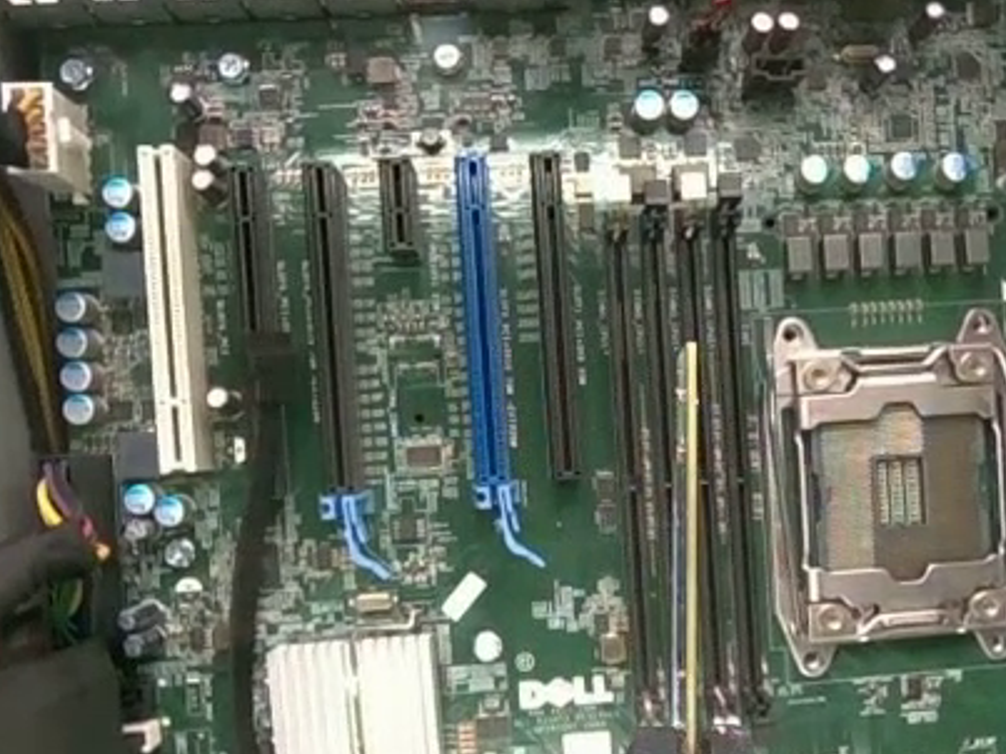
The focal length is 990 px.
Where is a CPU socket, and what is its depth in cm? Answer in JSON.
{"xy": [894, 450], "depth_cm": 28.4}
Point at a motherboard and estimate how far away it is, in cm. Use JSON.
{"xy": [485, 220], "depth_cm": 27.1}
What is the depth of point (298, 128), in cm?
27.1
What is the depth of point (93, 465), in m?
0.257
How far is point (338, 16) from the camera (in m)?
0.271
